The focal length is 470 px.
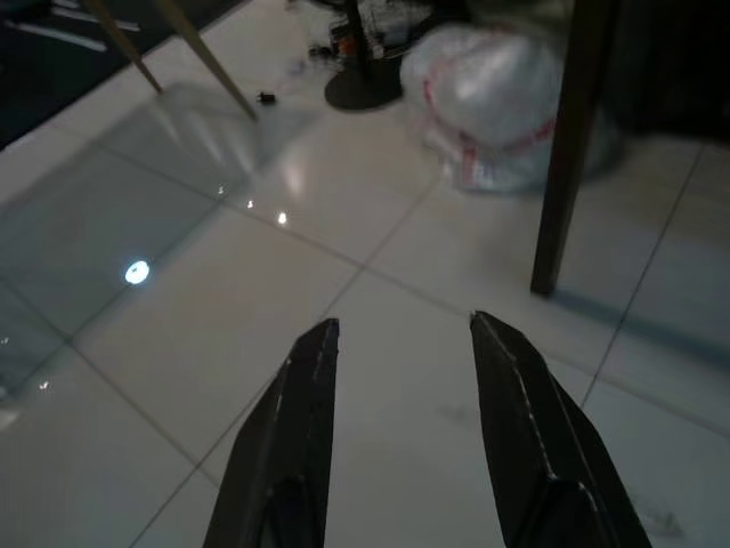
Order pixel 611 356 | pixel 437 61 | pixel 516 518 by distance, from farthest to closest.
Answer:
pixel 437 61
pixel 611 356
pixel 516 518

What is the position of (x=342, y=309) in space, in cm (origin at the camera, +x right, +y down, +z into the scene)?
(-5.7, 7.5, 101.3)

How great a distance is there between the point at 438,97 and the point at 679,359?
2.331ft

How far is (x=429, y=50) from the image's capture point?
1.156 metres

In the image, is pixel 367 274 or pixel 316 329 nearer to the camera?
pixel 316 329

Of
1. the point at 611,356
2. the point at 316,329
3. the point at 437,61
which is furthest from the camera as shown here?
the point at 437,61

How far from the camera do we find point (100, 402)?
1.008 metres

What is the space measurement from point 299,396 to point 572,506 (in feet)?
0.146

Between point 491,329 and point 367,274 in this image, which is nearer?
point 491,329

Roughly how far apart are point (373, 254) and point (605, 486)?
3.402 feet

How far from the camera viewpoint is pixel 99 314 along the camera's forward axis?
1.174 meters

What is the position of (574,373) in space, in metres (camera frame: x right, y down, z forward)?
(0.363, 0.174, 0.832)

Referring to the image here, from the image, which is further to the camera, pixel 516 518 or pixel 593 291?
pixel 593 291

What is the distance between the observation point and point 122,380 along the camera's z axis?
3.386ft

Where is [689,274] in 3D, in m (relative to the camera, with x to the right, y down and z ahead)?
(0.621, -0.002, 0.909)

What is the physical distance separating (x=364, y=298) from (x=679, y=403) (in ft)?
1.976

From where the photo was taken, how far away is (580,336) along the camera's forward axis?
87.0cm

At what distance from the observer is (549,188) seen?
0.786m

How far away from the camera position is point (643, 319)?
2.860 feet

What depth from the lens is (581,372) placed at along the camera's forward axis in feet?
2.730

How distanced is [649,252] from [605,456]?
1.032m

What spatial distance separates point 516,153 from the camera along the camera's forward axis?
101.6 centimetres

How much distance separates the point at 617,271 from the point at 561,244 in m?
0.168
